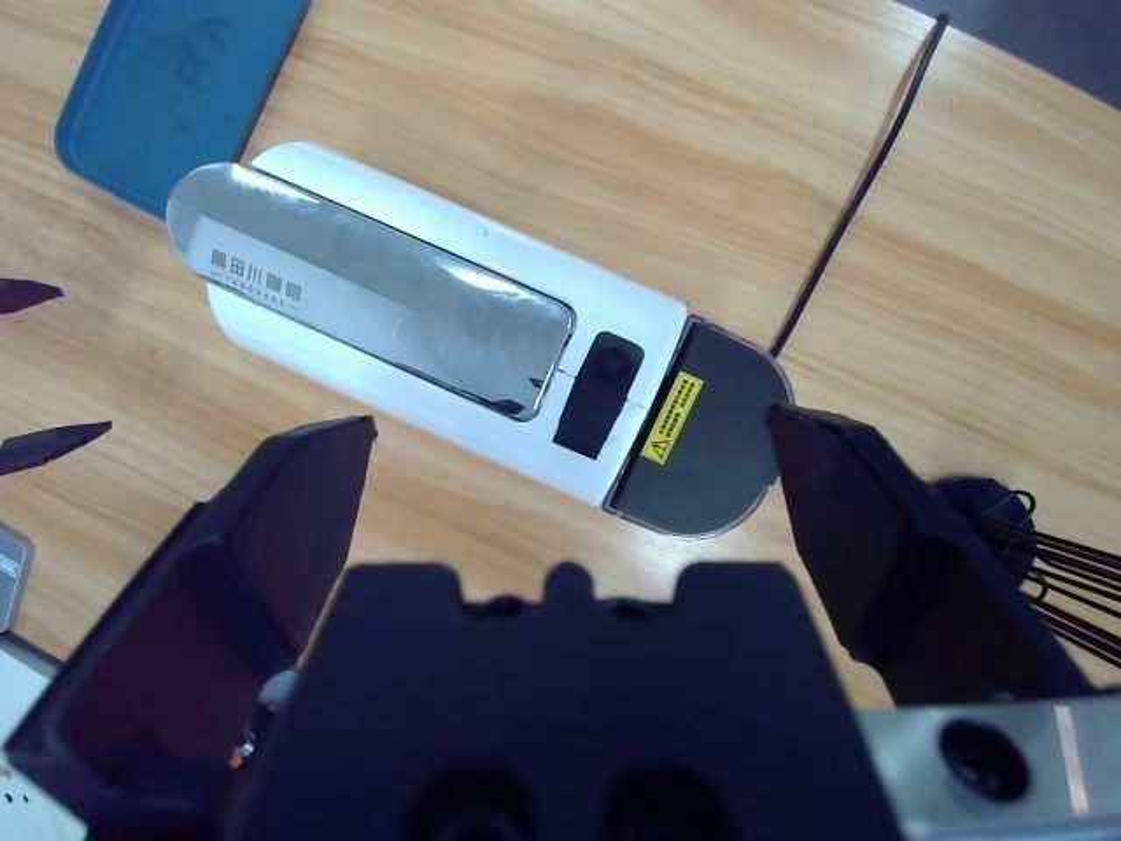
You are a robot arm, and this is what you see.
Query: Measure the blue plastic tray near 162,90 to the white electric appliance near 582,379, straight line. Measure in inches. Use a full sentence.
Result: As the crow flies, the blue plastic tray near 162,90 to the white electric appliance near 582,379 is 20 in.
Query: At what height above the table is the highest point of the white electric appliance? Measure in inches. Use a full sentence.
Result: Measured up from the table, the highest point of the white electric appliance is at 9 in.
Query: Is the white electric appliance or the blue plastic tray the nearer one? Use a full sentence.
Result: Measured from the camera, the closer of the white electric appliance and the blue plastic tray is the white electric appliance.
